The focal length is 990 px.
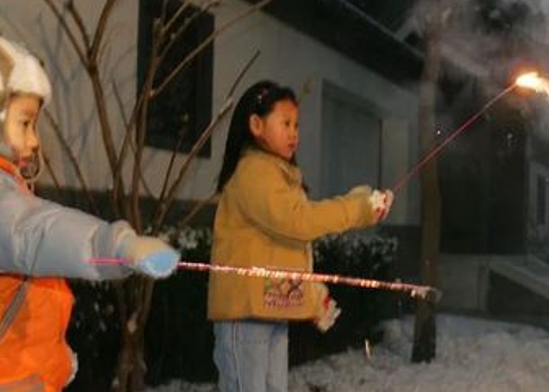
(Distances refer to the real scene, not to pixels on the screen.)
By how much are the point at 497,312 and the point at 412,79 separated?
407cm

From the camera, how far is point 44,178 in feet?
23.1

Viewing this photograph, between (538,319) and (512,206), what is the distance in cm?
346

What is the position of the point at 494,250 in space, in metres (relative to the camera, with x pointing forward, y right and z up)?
(17.24, 3.86, -0.96)

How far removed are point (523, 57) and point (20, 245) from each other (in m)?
16.0

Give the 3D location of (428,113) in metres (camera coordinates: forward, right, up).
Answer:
(9.68, 1.51, 0.81)

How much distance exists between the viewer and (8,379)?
8.58ft

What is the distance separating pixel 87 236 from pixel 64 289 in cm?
48

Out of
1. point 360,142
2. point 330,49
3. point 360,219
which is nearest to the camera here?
point 360,219

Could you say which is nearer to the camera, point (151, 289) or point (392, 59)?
point (151, 289)

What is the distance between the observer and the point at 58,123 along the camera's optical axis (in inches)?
291

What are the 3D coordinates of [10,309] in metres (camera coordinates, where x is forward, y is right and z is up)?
(2.60, -0.68, -0.30)

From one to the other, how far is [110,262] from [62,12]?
5.42 m

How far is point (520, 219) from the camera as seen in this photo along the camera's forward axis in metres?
17.8

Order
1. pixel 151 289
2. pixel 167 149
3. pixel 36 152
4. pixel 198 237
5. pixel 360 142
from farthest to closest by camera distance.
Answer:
pixel 360 142
pixel 167 149
pixel 198 237
pixel 151 289
pixel 36 152

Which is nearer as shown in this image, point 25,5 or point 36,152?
point 36,152

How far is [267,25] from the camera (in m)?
10.9

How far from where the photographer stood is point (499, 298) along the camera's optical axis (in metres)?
16.6

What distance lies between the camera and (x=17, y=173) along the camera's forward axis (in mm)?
2705

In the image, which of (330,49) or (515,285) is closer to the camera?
(330,49)

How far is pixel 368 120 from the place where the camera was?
1562cm

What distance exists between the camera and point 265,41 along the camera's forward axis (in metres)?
10.9

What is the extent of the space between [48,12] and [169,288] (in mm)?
2154
